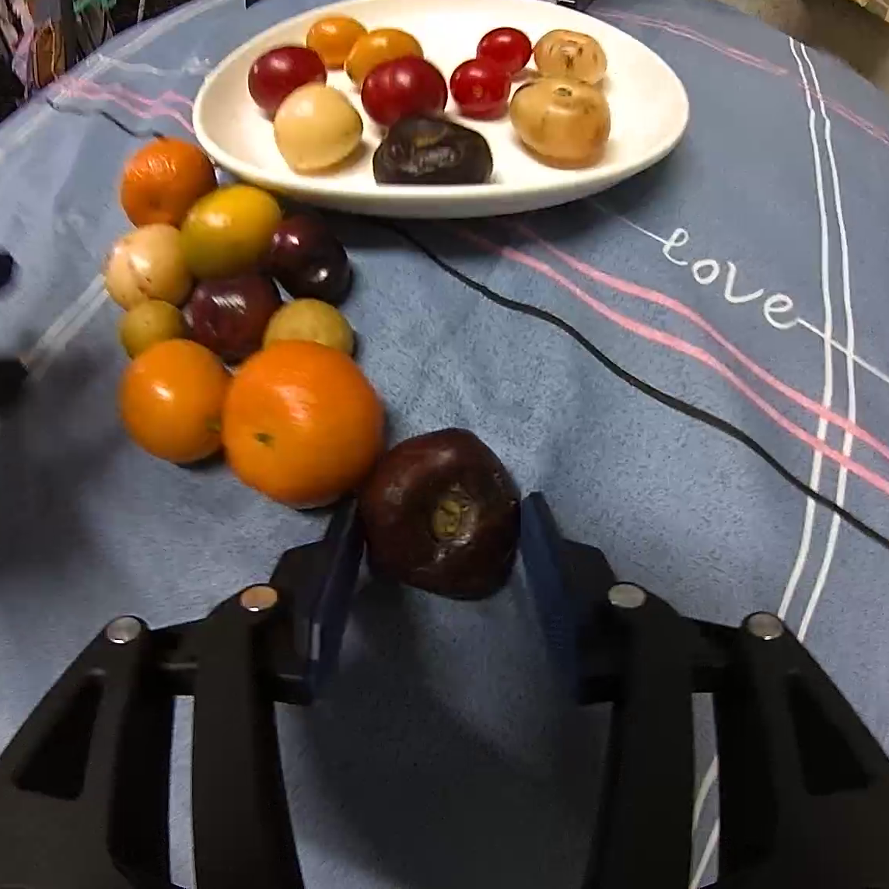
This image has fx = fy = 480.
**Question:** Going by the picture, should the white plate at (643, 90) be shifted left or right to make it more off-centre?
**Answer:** Right

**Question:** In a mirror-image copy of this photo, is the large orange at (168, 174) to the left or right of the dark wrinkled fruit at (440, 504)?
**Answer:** Right

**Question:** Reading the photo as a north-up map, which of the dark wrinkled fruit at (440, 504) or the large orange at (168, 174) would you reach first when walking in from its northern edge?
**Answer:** The large orange

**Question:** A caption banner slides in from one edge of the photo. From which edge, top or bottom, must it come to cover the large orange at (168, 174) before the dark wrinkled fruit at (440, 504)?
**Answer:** Top

